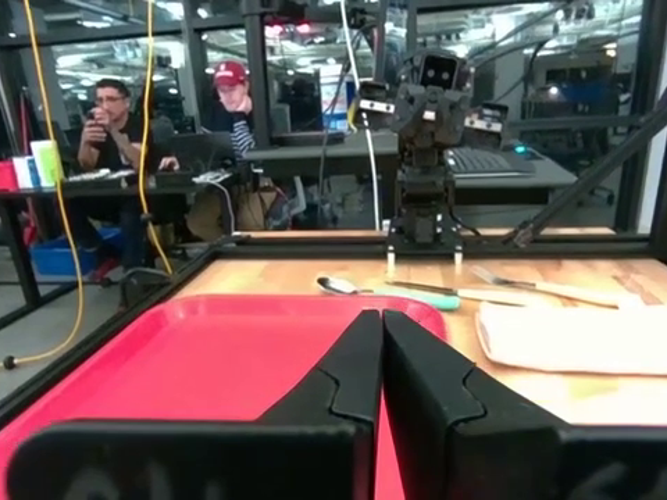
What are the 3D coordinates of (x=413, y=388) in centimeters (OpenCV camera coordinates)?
(1.4, 2.4, 7.8)

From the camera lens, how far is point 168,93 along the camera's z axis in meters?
3.587

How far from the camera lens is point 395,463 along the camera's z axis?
31.7 cm

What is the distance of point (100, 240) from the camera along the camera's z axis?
10.216 ft

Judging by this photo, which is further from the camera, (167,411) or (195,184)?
(195,184)

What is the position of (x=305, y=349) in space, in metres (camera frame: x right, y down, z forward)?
(-0.030, 0.104, 0.472)

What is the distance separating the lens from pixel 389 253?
2.314ft

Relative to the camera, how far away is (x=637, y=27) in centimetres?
301.4

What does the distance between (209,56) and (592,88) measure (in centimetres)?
284.4

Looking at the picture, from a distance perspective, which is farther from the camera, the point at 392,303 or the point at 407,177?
the point at 407,177

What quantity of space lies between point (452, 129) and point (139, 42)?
384.6 cm

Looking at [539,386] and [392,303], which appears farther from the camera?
[392,303]

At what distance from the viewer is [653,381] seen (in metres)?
0.403

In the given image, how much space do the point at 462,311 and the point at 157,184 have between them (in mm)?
1944

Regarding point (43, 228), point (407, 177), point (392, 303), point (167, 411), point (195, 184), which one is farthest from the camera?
point (43, 228)

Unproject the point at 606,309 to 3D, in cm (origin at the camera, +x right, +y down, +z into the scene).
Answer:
(32.3, 7.0, 52.7)

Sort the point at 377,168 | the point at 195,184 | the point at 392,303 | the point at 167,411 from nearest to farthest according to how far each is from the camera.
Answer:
1. the point at 167,411
2. the point at 392,303
3. the point at 377,168
4. the point at 195,184

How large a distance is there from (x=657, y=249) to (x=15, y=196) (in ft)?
9.228

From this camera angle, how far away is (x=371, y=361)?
0.078 meters

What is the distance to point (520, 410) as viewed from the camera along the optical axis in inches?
2.38

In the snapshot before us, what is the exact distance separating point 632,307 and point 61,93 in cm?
443.3

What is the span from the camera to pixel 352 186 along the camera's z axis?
114.8 cm

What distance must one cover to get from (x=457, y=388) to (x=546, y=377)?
40.6 centimetres
